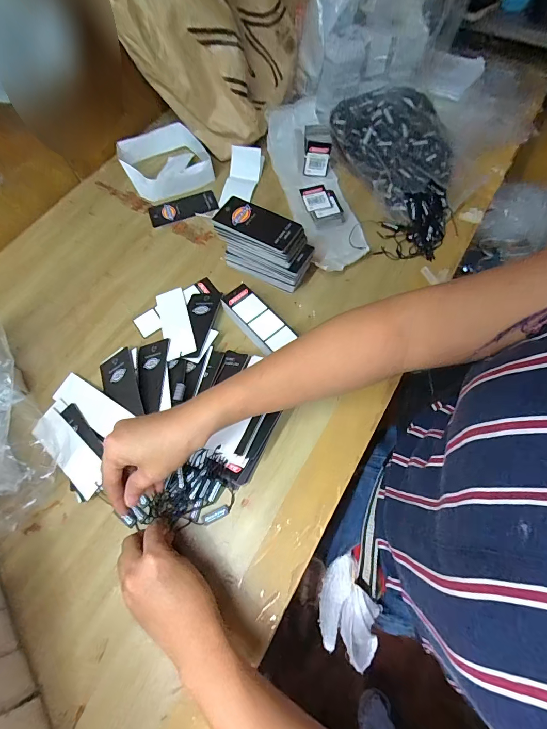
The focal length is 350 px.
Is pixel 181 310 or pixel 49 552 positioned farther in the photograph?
pixel 181 310

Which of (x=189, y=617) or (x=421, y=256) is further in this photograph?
(x=421, y=256)

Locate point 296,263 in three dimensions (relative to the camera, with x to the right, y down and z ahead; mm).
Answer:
(29, -127, 445)

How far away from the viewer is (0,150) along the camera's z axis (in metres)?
0.508

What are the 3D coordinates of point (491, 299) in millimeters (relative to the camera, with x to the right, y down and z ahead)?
(151, -45, 245)

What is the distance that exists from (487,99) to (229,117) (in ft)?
1.616

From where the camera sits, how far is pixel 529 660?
0.154 metres

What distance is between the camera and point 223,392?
293 mm

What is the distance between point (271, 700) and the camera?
252 millimetres

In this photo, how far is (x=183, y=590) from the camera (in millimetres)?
285

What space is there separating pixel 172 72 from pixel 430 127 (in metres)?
0.391

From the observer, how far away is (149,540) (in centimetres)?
30.6

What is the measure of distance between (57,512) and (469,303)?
0.447 metres

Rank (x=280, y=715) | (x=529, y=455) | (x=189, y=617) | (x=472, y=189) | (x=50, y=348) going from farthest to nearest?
(x=472, y=189) > (x=50, y=348) > (x=189, y=617) > (x=280, y=715) > (x=529, y=455)

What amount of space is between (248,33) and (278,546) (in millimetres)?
762

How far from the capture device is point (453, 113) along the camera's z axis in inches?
24.26

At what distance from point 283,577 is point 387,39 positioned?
0.779 m

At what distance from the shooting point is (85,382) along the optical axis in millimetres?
436

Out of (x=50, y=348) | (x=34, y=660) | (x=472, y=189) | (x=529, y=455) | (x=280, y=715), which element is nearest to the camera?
(x=529, y=455)

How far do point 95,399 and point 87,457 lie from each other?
69 mm

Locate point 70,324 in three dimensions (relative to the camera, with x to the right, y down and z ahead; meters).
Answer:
(-0.281, -0.056, 0.489)

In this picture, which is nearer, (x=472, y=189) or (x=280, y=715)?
(x=280, y=715)

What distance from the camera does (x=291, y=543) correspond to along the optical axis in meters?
0.361
